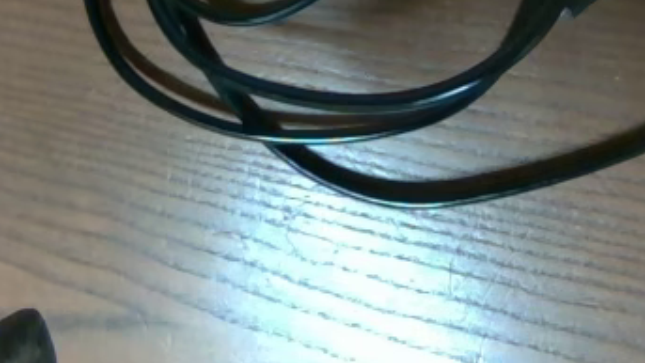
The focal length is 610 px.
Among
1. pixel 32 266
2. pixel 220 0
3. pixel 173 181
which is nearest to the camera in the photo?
pixel 220 0

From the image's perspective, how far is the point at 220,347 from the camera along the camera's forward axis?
20.6 cm

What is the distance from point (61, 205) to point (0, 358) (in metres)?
0.131

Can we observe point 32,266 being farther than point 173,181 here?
Yes

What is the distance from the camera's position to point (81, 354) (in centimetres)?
22.4

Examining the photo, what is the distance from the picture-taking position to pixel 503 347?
0.179 metres

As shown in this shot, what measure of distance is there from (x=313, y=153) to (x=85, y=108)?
76mm

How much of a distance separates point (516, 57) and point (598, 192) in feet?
0.146

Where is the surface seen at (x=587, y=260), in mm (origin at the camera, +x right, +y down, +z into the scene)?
(73, 22, 166)

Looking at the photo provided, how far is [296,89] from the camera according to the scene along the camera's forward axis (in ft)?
0.547

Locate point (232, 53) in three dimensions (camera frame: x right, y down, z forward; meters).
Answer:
(-0.026, -0.037, 0.177)

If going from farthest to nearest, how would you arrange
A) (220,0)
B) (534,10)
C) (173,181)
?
(173,181) → (220,0) → (534,10)

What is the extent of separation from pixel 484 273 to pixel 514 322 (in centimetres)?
1.7

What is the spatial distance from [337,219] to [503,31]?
0.071 meters

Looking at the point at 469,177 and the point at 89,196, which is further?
the point at 89,196

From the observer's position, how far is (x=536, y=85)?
157mm

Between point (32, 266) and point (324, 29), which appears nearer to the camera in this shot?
point (324, 29)

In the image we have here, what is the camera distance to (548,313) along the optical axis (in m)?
0.173

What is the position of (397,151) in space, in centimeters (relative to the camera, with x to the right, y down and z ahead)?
(2.1, -0.9, 17.2)

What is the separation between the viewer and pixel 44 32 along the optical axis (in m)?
0.192

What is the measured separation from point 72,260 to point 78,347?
3.3cm

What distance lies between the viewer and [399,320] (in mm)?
186

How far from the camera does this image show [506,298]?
175 mm
